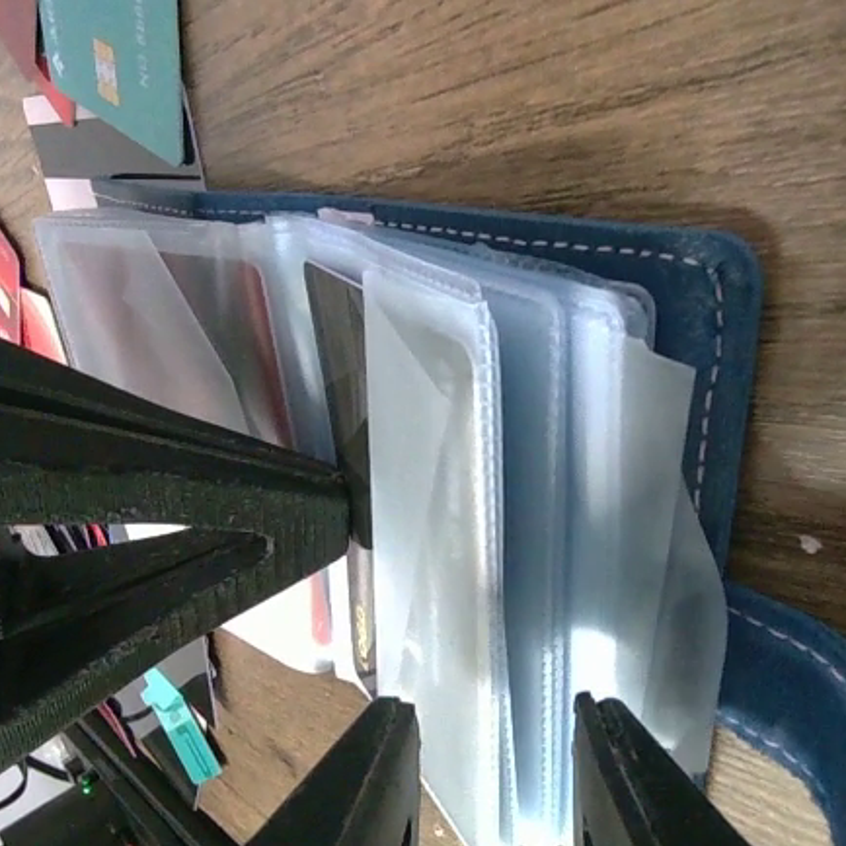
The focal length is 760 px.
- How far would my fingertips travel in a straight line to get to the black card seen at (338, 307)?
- 6.7 cm.
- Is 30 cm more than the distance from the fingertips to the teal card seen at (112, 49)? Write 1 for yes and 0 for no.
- 1
